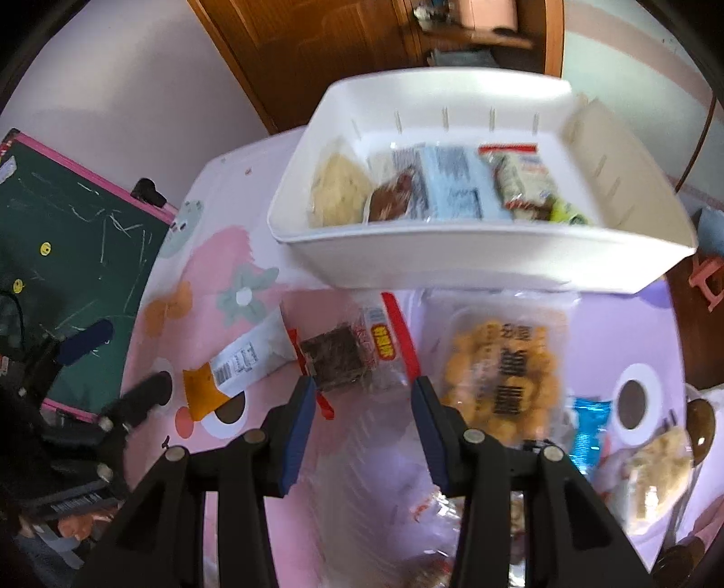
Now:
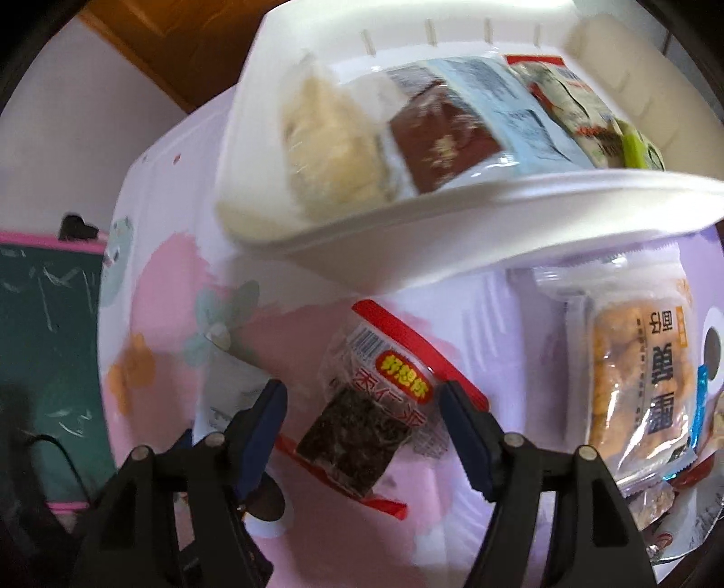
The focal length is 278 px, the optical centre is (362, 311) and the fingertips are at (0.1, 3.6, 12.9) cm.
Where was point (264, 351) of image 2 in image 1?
[270, 309]
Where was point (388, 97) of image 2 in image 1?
[388, 170]
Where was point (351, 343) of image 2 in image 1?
[323, 315]
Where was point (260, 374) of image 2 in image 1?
[262, 321]
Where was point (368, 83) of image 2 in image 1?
[381, 157]
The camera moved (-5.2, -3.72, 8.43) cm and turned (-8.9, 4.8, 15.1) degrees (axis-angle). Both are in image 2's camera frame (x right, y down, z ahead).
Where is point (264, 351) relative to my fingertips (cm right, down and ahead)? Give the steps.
Same point in image 1: (270, 309)
Lens distortion: small
Corrected for the turn = (270, 309) rotated by (8.9, -4.8, -15.1) degrees = (240, 293)
Disparity in y = 293 - 351 = -58 px
Pixels from centre = 293 - 311 = -18 px
Depth = (focal length * move down - pixels from centre * move ahead) / disparity = (278 * (-3.72) - (-18) * 8.43) / (-58) = (-1034.16 - (-151.74)) / (-58) = -882.42 / (-58) = 15.2 cm
Right of the camera ~ -5.6 cm
Down from the camera ~ 2.2 cm
From the fingertips = (right, down, depth) - fingertips = (-5.6, 2.2, 15.2) - (0.1, 3.6, 12.9) = (-5.7, -1.4, 2.3) cm
Between the fingers? no
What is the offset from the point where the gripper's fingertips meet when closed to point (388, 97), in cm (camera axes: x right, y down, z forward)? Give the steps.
Same point in image 1: (388, 170)
Lens distortion: too large to triangulate
Depth ~ 13.0 cm
Right of the camera ~ 1.5 cm
Down from the camera ~ -13.0 cm
From the fingertips = (right, down, depth) - fingertips = (1.5, -13.0, 13.0) - (0.1, 3.6, 12.9) = (1.4, -16.6, 0.1) cm
Between the fingers? no
